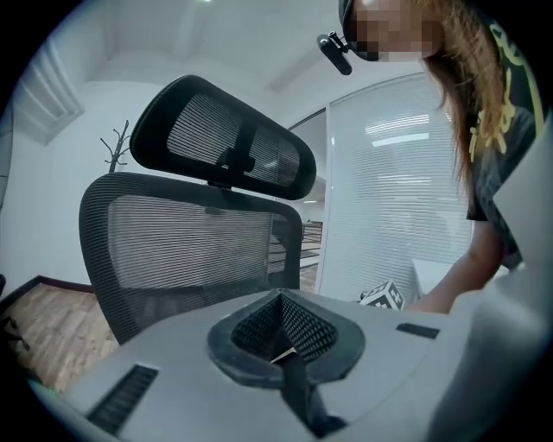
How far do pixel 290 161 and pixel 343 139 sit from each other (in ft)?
3.67

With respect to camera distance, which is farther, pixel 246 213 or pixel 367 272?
pixel 367 272

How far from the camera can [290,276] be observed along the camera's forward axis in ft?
1.31

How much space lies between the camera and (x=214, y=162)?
0.21 metres

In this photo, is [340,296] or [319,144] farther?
[319,144]

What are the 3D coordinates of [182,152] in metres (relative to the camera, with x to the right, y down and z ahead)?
(-0.153, -0.113, 0.166)

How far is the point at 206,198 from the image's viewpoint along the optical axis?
0.865 ft

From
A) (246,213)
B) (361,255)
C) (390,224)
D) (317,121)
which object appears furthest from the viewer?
(317,121)

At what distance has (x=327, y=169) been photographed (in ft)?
3.77

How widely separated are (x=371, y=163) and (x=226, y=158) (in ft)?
3.61

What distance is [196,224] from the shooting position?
0.25 m

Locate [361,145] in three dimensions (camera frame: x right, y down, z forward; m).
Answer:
(0.711, -0.655, 0.899)

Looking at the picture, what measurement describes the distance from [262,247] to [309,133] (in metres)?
1.73

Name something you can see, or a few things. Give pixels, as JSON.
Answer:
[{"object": "glass wall", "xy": [390, 190]}]

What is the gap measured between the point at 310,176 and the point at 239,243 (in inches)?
9.76

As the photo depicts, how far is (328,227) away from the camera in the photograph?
1132 millimetres

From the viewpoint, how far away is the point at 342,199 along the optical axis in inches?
40.98

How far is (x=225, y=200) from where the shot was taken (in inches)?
11.72
